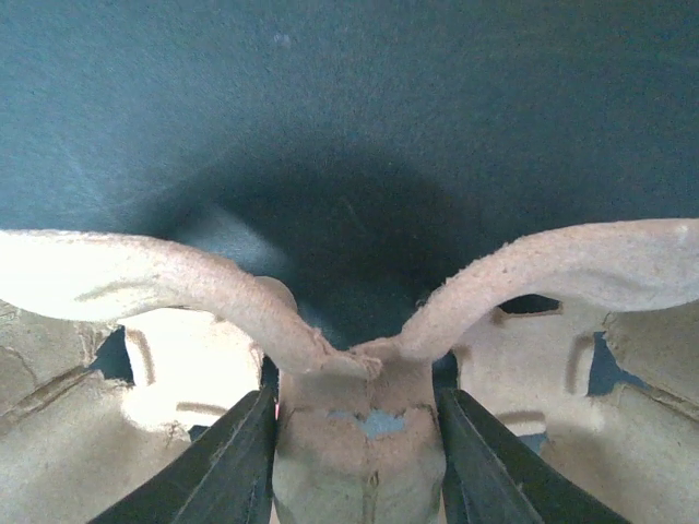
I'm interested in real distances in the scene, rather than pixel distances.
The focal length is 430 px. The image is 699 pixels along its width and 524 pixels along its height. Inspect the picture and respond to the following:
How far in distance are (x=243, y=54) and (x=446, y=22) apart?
0.054 m

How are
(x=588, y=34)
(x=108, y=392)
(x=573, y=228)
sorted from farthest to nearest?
(x=108, y=392), (x=588, y=34), (x=573, y=228)

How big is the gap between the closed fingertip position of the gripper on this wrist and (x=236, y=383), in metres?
0.053

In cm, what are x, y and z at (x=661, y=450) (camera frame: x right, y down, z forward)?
(8.8, 5.2, 11.8)

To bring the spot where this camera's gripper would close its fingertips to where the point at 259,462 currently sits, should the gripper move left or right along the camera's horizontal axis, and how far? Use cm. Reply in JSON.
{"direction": "left", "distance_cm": 1.9}

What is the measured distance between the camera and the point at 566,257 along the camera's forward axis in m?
0.078

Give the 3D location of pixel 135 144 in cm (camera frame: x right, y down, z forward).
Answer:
(-5.9, -3.4, 12.0)

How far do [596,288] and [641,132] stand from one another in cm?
6.0

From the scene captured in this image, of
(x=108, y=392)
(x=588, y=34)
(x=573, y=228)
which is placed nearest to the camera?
(x=573, y=228)

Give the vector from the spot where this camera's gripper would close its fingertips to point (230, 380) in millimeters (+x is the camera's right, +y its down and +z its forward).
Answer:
(-38, 3, 38)

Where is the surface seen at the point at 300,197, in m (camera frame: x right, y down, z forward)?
(-0.013, -0.019, 0.123)

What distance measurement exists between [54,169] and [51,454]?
79 mm

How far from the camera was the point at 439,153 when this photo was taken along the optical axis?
0.391 ft

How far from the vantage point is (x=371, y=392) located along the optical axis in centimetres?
8.6

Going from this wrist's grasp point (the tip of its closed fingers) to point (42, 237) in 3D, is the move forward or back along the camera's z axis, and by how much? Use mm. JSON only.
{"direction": "back", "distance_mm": 19}

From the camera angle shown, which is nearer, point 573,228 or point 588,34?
point 573,228

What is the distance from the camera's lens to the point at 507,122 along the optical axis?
11.7cm

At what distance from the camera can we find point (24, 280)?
80 mm

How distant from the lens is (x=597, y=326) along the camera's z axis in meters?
0.126

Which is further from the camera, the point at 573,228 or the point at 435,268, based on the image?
the point at 435,268

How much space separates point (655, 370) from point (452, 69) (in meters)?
0.101

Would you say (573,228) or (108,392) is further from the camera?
(108,392)

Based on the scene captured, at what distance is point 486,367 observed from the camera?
130 millimetres

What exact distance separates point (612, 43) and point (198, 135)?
0.374ft

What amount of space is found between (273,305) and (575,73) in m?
0.100

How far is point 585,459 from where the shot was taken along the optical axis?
130 millimetres

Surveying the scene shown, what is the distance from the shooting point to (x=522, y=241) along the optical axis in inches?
3.13
